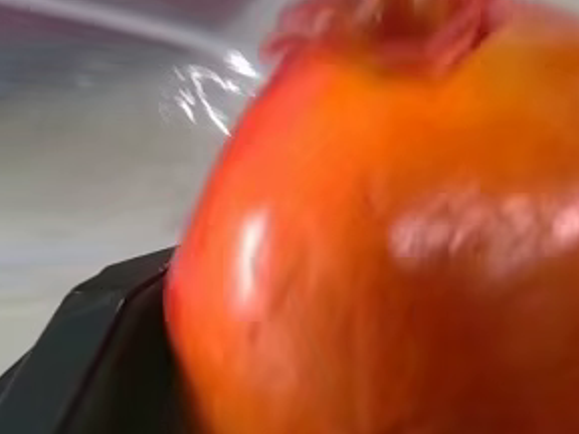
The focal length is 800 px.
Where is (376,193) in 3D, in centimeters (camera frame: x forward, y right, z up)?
(6.2, 0.7, 0.2)

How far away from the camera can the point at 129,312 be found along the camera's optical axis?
7.7 cm

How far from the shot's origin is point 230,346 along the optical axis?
0.220 feet

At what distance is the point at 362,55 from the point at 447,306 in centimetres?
2.3

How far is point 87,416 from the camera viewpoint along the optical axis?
2.66 inches

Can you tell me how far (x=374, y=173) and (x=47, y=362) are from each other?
1.30 inches

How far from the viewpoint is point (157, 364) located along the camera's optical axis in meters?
0.081

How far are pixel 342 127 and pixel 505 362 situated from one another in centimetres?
2.3

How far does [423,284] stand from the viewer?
0.061 meters

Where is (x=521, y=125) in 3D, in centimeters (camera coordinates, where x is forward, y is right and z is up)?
(6.3, 1.9, 0.7)

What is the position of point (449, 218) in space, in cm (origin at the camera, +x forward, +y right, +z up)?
(6.1, 1.3, 0.0)

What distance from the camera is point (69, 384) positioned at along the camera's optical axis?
7.0 centimetres

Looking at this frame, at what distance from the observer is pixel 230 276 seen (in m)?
0.067

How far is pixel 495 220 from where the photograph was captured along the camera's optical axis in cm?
6.1

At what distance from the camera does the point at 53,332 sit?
7.6 centimetres
